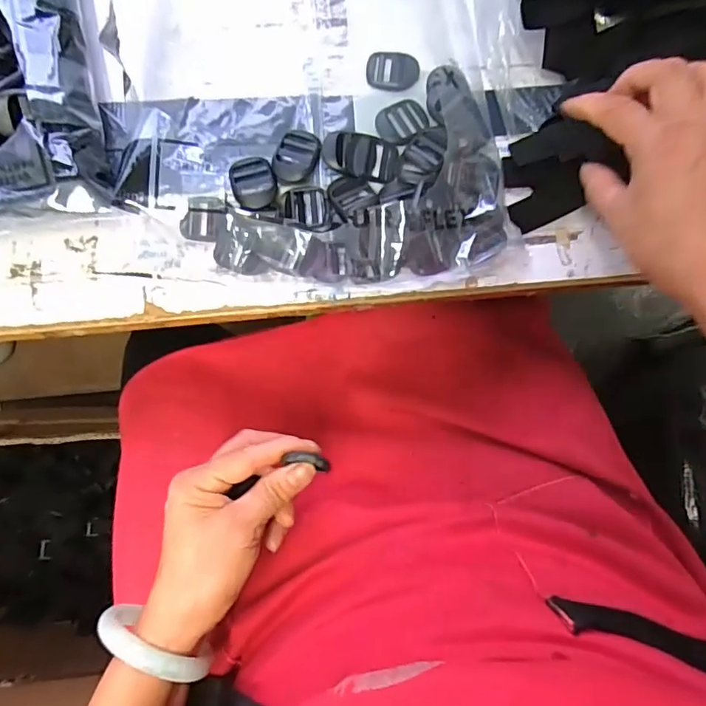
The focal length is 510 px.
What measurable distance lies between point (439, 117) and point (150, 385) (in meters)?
0.315

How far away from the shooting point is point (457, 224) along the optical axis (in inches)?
13.70

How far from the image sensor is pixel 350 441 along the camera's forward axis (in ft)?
1.494

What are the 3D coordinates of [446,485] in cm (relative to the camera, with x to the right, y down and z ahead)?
(7.7, 11.0, 41.9)

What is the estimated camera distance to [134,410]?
432 mm

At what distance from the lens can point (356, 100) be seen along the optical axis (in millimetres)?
382

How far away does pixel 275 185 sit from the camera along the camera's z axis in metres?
0.368

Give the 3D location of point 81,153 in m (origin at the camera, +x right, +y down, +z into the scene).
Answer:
(-0.175, -0.129, 0.327)

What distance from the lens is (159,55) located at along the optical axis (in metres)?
0.377

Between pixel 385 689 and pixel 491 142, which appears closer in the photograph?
pixel 385 689

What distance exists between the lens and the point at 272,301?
36.0 centimetres

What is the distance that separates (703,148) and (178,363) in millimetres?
391

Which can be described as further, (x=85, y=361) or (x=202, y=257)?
(x=85, y=361)

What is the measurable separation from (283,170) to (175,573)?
275 mm

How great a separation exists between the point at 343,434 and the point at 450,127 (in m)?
0.267

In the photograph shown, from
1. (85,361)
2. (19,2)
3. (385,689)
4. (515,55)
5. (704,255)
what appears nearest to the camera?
(385,689)

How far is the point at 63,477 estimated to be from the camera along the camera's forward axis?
2.836 ft

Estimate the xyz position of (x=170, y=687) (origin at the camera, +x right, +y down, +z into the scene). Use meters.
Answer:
(-0.103, 0.188, 0.285)

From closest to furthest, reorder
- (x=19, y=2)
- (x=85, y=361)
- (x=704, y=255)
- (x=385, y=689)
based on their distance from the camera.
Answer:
(x=385, y=689) → (x=704, y=255) → (x=19, y=2) → (x=85, y=361)

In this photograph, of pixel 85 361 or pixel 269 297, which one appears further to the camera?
pixel 85 361

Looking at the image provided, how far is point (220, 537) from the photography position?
0.952ft

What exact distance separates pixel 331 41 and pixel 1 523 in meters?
0.896

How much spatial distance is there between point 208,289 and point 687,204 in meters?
0.294
